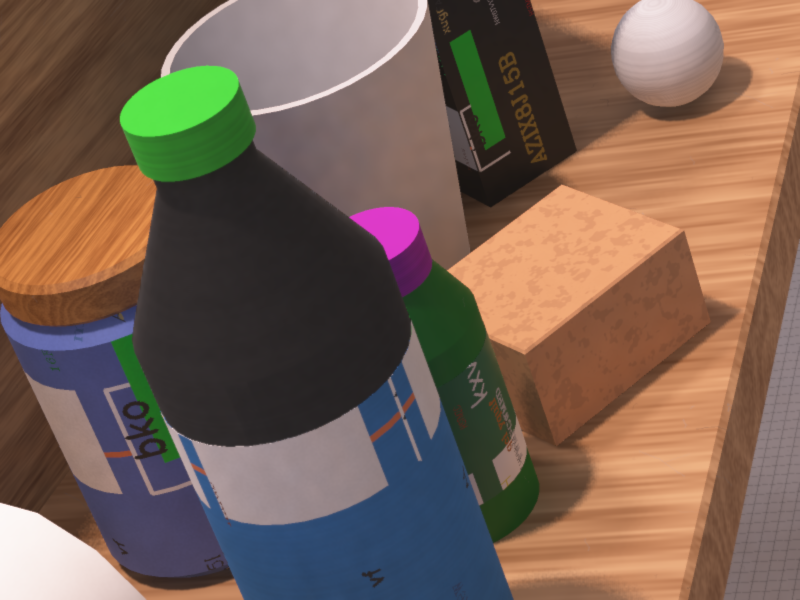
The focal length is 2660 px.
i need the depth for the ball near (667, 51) 0.922m
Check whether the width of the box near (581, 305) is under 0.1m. yes
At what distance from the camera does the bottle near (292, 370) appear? 0.638m
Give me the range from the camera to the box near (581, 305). 0.799m
